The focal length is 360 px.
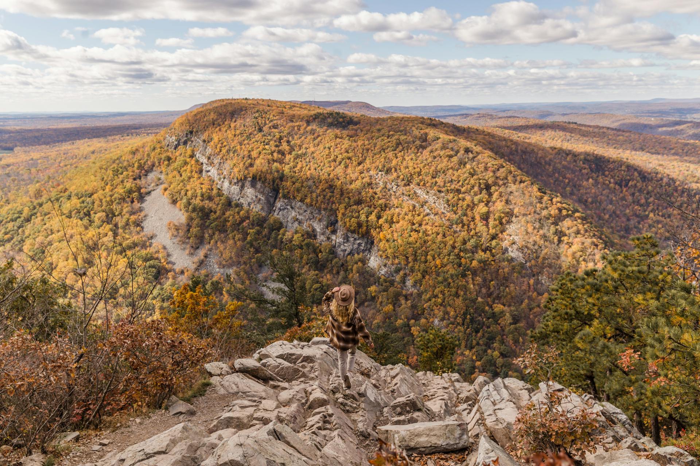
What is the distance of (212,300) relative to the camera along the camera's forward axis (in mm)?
22641

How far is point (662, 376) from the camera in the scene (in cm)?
874

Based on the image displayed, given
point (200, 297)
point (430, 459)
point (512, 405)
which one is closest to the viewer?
point (430, 459)

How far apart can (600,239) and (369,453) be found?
8019cm

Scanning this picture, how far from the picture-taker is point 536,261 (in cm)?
7538

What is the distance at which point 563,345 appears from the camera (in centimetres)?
1759

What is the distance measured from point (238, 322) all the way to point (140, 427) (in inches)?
595

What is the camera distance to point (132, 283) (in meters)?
7.06

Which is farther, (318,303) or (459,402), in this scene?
(318,303)

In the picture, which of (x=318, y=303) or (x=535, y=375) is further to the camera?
(x=318, y=303)

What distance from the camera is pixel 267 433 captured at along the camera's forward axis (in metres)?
5.73

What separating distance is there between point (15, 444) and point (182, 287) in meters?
17.0

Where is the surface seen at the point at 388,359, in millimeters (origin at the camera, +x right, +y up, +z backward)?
(2793, -9173, -25922)

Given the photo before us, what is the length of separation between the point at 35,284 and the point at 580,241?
79.7m

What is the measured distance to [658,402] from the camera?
31.3ft

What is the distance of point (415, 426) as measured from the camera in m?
7.05

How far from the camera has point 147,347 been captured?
8039mm

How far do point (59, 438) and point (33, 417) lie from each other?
1.95 ft

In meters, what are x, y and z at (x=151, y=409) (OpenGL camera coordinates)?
(-4.40, -3.91, -7.91)

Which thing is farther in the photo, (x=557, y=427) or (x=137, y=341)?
(x=137, y=341)

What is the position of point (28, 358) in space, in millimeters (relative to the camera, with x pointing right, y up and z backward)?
(-6143, -2405, -6816)

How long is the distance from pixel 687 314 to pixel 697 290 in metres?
3.36

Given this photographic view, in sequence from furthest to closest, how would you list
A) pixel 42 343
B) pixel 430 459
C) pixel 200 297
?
pixel 200 297
pixel 42 343
pixel 430 459
